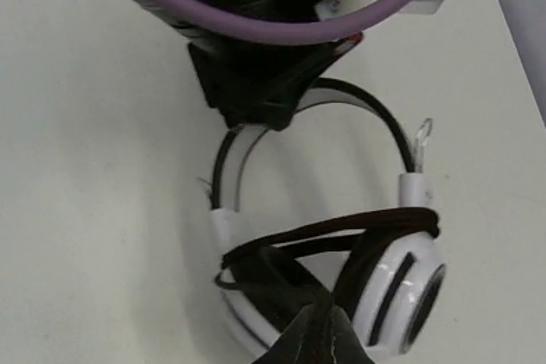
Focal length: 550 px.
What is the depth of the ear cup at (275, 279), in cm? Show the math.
True size ≈ 4.0 cm
Endpoints: (252, 303), (295, 260)
Apparent size = √((295 − 252)² + (303 − 260)²) = 61 px
Distance from the camera = focal length × true size ÷ apparent size = 550 × 4.0 ÷ 61 = 36.1 cm
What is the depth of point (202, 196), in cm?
46.7
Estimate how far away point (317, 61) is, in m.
0.308
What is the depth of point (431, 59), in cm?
61.2
